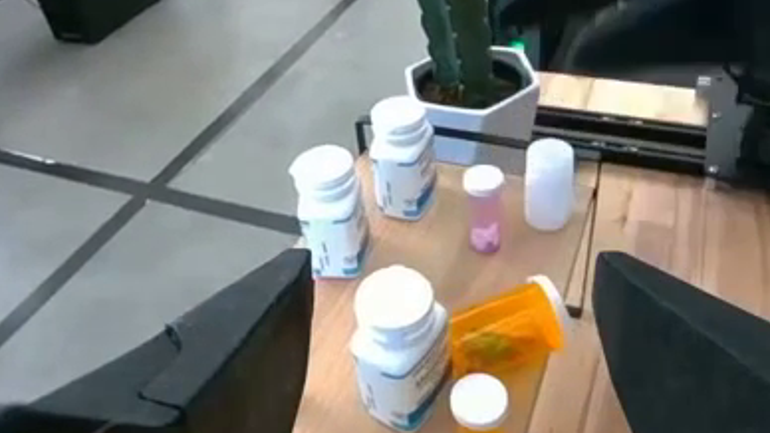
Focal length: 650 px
If the robot picked up the white bottle at <322, 167> and carried it over to the orange medicine bottle at <505, 332>, would it move up or down in the image?

down

If the orange medicine bottle at <505, 332> were picked up and set down at the white bottle at <322, 167>, which way would it have moved across the image: left or right?

left

Looking at this image, is the white bottle at <322, 167> too wide for a gripper whose fingers open to 50 millimeters?

nope

